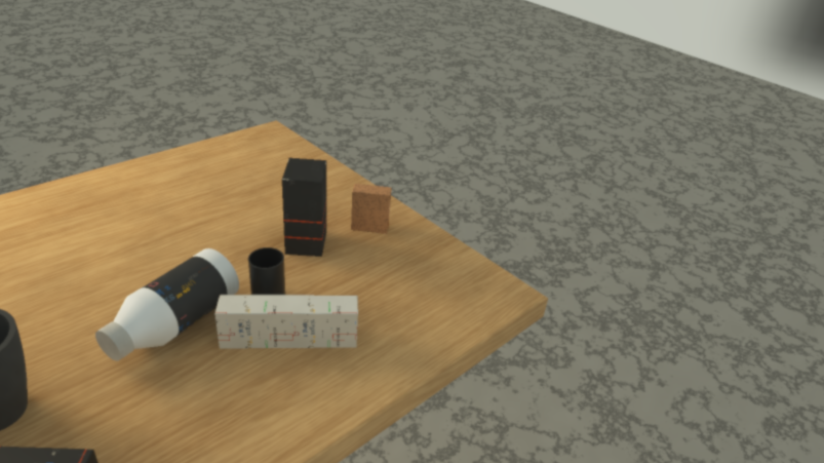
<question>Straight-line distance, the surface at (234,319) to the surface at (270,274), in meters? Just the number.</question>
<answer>0.058</answer>
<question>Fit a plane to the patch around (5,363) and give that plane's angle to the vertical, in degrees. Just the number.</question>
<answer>4</answer>
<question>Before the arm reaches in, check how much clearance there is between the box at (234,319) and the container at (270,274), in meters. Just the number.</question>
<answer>0.026</answer>
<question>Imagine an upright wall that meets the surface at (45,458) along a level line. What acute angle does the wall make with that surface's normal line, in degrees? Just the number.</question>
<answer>0</answer>
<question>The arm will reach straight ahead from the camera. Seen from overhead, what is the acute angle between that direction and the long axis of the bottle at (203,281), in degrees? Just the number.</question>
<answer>29</answer>
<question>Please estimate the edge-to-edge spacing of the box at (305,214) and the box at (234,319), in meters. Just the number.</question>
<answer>0.111</answer>
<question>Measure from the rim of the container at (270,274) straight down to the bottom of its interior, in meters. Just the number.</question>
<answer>0.043</answer>
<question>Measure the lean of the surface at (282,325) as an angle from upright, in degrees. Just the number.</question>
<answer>0</answer>
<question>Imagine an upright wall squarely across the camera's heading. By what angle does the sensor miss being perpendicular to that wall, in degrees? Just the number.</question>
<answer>55</answer>
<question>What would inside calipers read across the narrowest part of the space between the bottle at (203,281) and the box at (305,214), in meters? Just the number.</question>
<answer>0.084</answer>
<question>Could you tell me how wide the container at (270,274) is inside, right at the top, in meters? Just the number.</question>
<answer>0.031</answer>
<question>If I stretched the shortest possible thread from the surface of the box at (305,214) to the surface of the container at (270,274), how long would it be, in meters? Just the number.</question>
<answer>0.055</answer>
